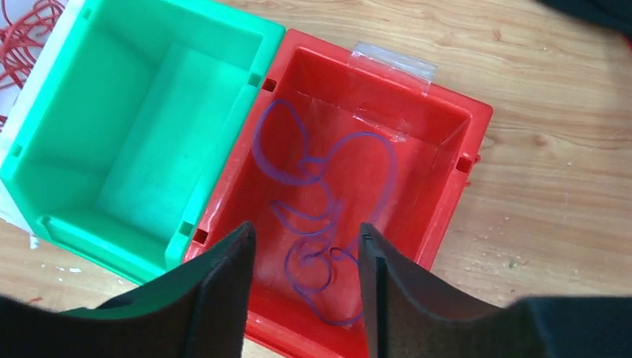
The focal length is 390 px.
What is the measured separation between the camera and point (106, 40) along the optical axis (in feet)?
0.794

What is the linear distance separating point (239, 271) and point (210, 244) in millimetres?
96

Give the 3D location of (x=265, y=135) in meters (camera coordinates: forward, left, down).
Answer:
(0.221, 0.029, -0.025)

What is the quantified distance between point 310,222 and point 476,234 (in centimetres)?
11.6

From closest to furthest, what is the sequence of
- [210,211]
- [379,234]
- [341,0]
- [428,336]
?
1. [428,336]
2. [379,234]
3. [210,211]
4. [341,0]

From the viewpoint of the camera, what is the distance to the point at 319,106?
0.283m

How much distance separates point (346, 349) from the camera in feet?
0.765

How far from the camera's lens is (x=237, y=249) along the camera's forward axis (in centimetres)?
11.6

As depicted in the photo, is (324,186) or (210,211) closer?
(210,211)

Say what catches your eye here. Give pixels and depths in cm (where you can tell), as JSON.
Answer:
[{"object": "green bin", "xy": [134, 139], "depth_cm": 29.6}, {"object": "purple cable", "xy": [329, 192]}, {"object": "red bin", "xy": [448, 148]}]

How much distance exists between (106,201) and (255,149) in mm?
151

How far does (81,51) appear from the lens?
0.749 feet

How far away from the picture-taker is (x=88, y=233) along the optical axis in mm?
248

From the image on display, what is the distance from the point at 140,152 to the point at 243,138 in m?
0.128

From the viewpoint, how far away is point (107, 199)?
292 millimetres

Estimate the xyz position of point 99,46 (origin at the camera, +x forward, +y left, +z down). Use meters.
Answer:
(0.239, 0.133, -0.082)

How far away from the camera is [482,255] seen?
10.30 inches

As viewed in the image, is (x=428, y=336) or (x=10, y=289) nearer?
(x=428, y=336)
